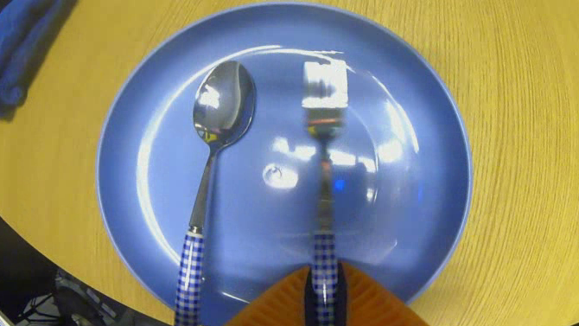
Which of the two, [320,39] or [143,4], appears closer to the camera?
[320,39]

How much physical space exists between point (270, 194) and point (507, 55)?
0.651 feet

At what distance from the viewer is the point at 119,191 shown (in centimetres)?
14.2

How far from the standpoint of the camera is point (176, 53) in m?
0.146

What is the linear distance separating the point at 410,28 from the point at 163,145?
0.176 m

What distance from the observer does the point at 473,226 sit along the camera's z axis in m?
0.139

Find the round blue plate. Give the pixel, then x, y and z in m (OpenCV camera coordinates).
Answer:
(425, 180), at (0.070, 0.011, 0.135)

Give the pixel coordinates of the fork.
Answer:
(325, 180)

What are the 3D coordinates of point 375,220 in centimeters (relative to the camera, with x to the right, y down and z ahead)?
(4.4, 3.5, 14.0)

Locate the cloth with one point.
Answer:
[19,46]

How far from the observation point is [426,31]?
154 mm

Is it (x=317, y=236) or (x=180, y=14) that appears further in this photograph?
(x=180, y=14)

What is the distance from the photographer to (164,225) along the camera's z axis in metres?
0.148

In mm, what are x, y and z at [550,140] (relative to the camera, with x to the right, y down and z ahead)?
(181, -17, 136)

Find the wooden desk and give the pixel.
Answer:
[529, 59]

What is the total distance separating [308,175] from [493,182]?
113 mm

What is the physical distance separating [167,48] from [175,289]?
0.152m

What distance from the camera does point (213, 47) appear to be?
0.499ft

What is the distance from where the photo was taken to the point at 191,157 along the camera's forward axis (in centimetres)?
15.3

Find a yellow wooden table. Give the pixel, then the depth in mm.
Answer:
(512, 93), 143 mm

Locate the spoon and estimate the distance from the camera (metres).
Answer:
[209, 163], 0.151 metres

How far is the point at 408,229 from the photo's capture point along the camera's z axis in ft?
0.436
